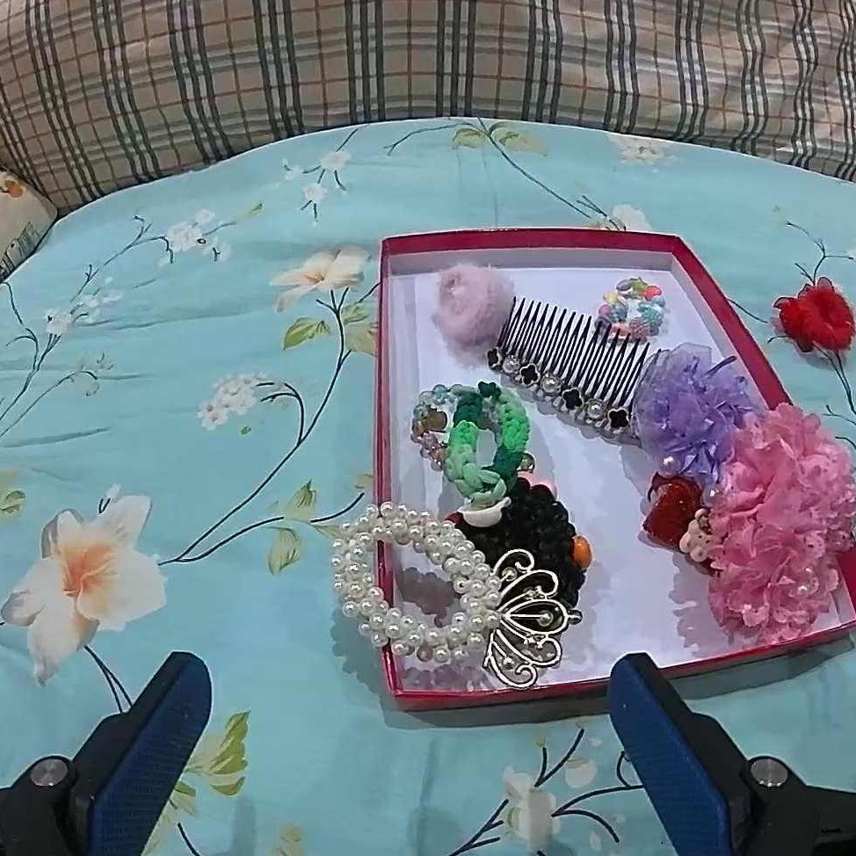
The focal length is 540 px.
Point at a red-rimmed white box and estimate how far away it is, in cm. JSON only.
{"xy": [642, 594], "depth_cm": 20.9}
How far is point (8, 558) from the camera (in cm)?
25.1
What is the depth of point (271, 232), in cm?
36.4
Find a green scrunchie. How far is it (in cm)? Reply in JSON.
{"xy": [480, 483], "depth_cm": 20.6}
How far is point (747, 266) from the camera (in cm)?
31.3
